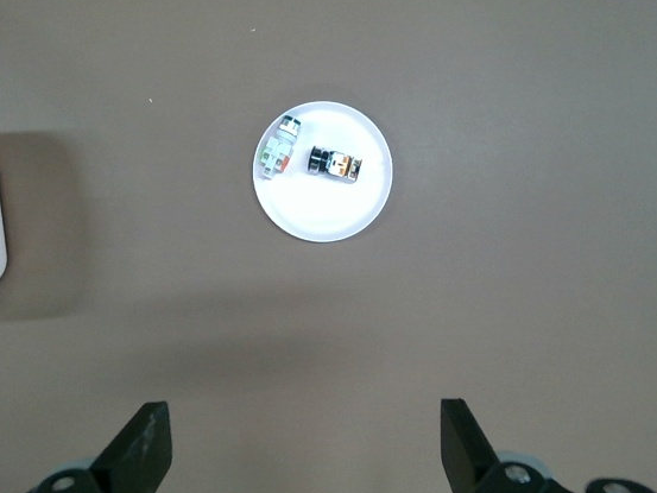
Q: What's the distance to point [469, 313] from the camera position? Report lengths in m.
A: 0.635
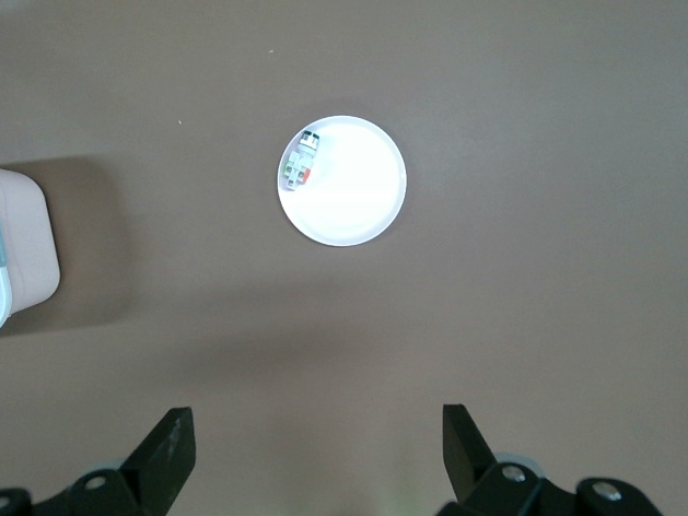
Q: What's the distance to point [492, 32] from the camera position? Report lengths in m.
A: 0.593
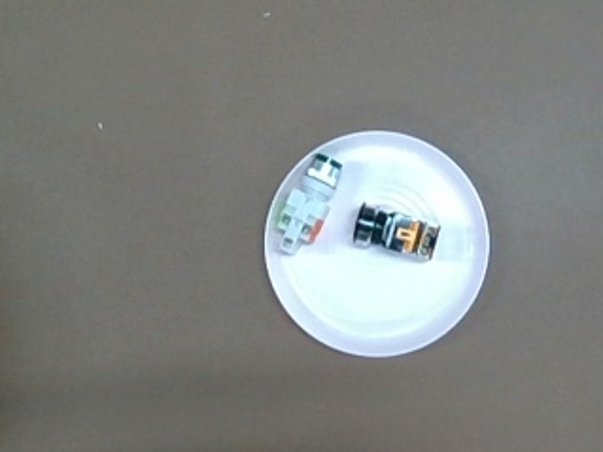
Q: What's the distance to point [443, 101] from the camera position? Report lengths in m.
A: 0.616
